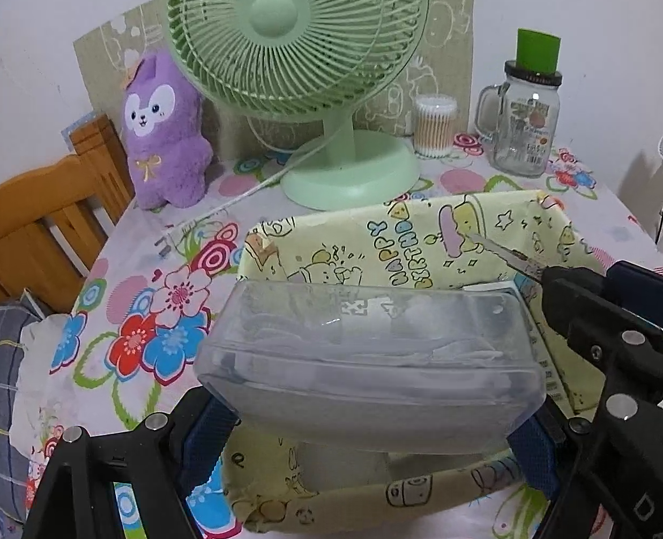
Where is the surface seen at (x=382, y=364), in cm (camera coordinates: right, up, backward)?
(1.1, -2.0, -6.8)

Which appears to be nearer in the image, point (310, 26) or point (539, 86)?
point (310, 26)

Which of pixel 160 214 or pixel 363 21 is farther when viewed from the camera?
pixel 160 214

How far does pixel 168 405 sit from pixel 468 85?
1.770 feet

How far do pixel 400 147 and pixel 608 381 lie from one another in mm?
387

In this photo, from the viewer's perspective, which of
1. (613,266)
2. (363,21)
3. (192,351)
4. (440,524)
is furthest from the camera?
(192,351)

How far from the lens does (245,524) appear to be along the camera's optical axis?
0.279ft

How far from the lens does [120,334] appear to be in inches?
10.89

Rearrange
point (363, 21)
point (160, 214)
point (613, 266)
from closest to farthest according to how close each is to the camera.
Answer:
point (613, 266)
point (363, 21)
point (160, 214)

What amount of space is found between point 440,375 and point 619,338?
51mm

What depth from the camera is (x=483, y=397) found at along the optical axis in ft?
0.200

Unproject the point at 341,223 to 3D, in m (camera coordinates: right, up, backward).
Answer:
(0.006, 0.026, -0.189)

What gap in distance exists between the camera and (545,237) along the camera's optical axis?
0.180m

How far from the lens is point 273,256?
0.196m

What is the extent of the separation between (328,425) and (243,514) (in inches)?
2.03

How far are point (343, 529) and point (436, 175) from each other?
0.376m

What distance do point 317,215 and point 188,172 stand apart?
280mm

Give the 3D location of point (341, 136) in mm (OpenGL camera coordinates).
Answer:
(9, 152, -355)

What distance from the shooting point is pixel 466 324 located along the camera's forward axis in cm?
7.2

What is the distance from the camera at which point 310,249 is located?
0.199m

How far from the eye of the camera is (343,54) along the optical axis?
20.3 cm

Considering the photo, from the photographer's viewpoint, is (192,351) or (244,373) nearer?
(244,373)

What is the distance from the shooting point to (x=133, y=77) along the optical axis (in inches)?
13.03
